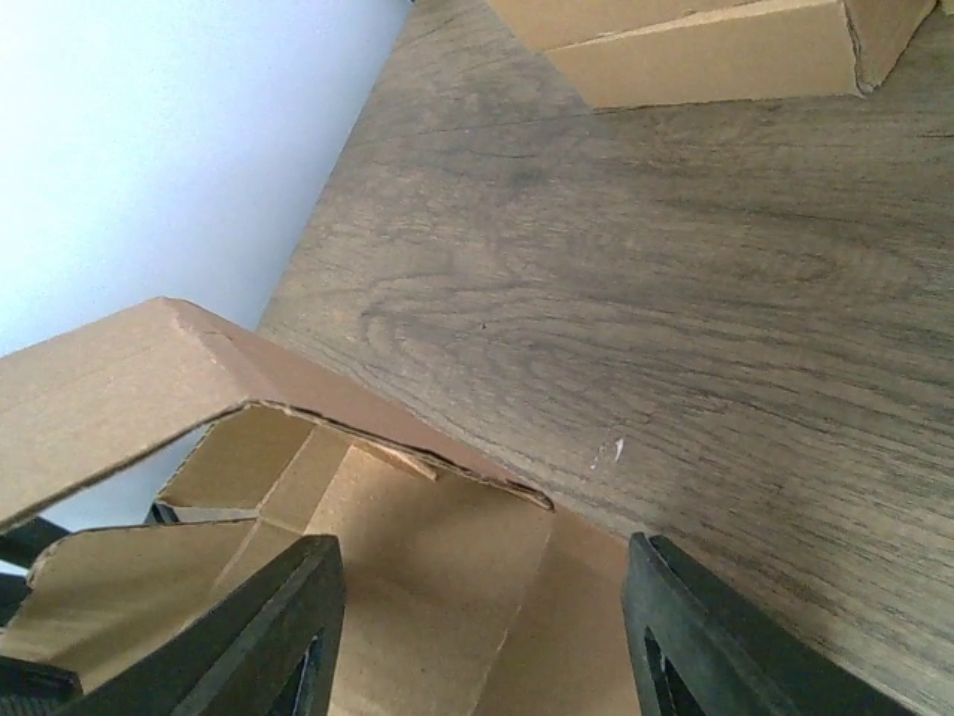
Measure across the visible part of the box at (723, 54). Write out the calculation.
Real size ≈ 18.9 cm
Edge pixels: (546, 54), (899, 54)
Size in pixels = 899 - 546 = 353 px
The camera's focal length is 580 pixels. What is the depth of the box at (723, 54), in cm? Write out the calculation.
Depth = focal length · real size / size in pixels = 580 · 18.9 / 353 = 31.1 cm
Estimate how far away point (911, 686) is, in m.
0.199
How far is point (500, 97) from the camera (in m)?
0.499
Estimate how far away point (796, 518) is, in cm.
23.9
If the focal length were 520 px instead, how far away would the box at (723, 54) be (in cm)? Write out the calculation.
Depth = focal length · real size / size in pixels = 520 · 18.9 / 353 = 27.8 cm
